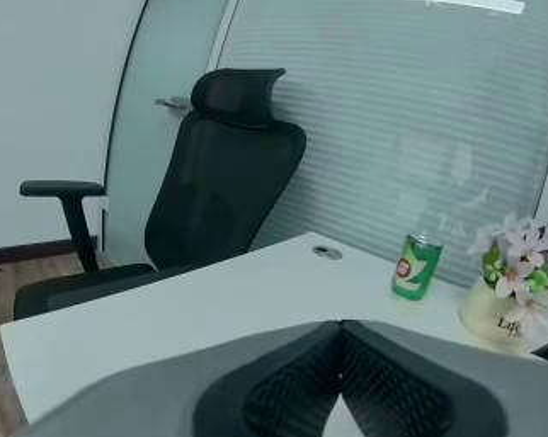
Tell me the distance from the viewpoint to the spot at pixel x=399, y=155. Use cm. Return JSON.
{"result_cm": 57.2}
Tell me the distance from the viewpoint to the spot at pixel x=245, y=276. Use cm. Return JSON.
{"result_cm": 39.6}
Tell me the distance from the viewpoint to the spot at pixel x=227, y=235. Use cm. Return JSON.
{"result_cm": 65.5}
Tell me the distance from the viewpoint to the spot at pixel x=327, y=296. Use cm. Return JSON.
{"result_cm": 37.8}
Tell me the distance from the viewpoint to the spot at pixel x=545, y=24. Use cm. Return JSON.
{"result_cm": 29.3}
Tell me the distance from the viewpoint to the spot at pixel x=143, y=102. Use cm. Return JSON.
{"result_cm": 124.8}
